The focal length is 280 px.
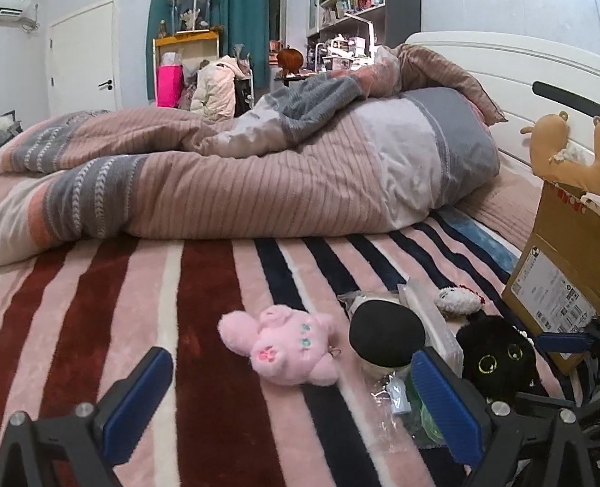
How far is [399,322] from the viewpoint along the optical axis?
223 millimetres

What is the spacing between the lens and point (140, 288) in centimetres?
30.6

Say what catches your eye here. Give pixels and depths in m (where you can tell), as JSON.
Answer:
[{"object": "pink plush", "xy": [288, 347], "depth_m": 0.214}, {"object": "brown plush", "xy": [589, 175]}, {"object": "striped blanket", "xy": [210, 324], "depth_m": 0.270}]

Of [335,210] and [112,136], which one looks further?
[112,136]

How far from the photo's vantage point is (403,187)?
44.2 cm

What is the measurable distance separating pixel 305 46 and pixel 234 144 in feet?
9.126

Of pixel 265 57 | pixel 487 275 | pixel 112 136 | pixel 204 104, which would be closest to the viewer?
pixel 487 275

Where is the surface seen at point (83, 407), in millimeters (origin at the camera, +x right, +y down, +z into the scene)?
(-67, 49, 56)

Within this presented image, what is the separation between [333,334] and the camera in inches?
10.62

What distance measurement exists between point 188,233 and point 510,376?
429 mm

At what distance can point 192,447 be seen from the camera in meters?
0.158

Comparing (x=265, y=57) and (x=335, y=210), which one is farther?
(x=265, y=57)

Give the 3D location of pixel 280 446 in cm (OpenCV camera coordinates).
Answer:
(-1.3, 14.8, 16.8)

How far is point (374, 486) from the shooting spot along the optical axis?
0.140 metres

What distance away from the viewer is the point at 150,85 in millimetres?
2221

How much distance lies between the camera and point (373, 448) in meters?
0.166

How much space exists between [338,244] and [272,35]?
2.938 meters

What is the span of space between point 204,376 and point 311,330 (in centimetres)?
10.3
